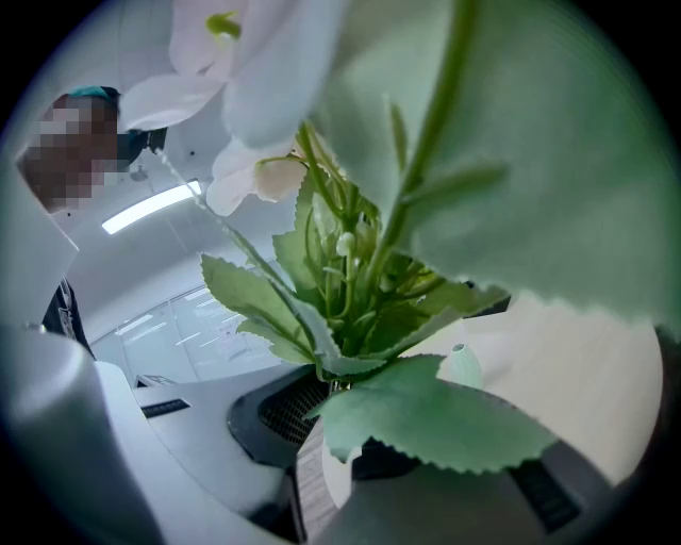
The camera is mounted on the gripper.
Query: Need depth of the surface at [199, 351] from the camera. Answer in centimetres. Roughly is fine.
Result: roughly 156 centimetres
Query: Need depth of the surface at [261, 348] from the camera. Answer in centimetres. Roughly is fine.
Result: roughly 189 centimetres
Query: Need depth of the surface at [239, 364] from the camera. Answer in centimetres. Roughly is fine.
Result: roughly 172 centimetres
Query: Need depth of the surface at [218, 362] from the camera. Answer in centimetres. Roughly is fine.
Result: roughly 162 centimetres
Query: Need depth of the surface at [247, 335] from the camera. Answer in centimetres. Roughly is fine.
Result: roughly 189 centimetres
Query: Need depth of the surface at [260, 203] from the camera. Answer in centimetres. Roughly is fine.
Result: roughly 236 centimetres
